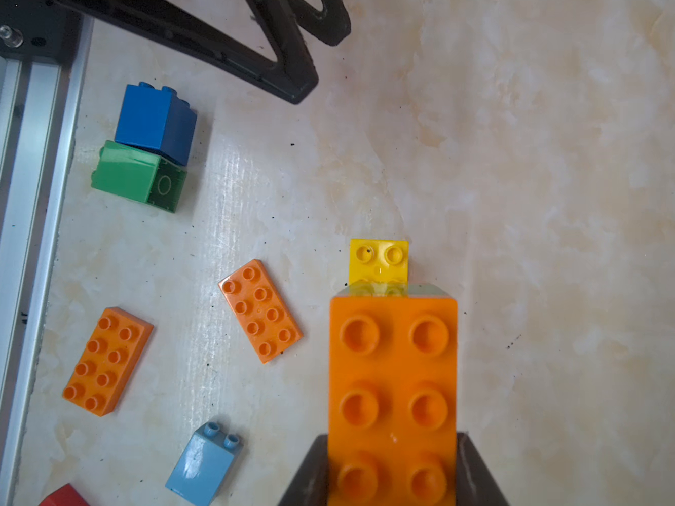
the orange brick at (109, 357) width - 3.5 centimeters
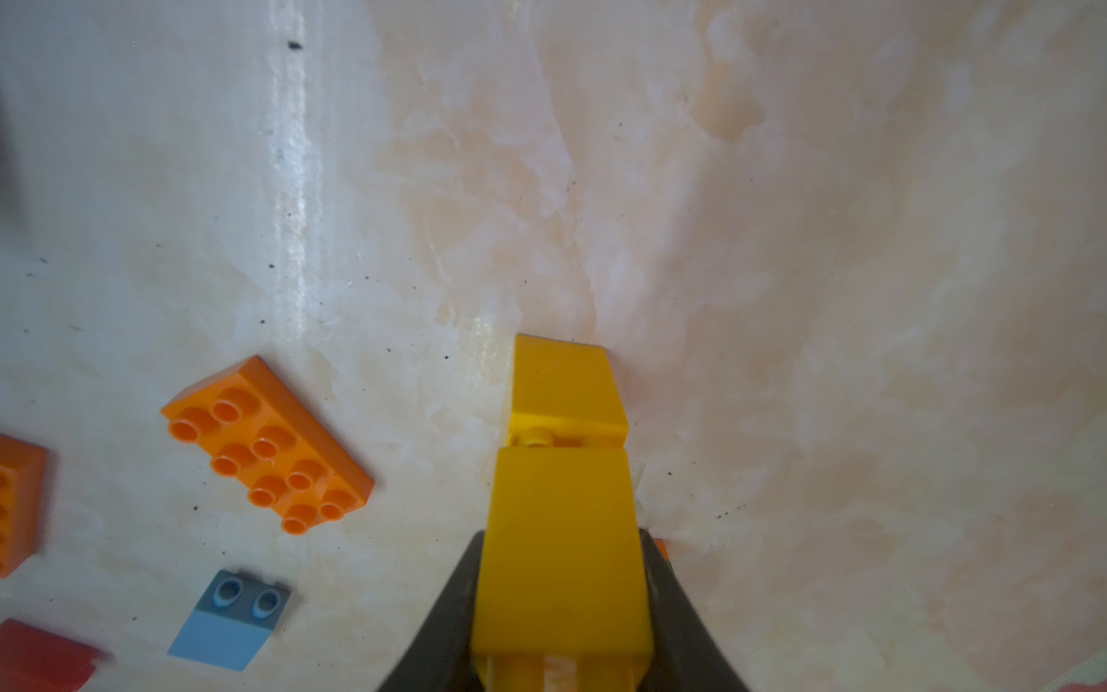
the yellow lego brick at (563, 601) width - 3.0 centimeters
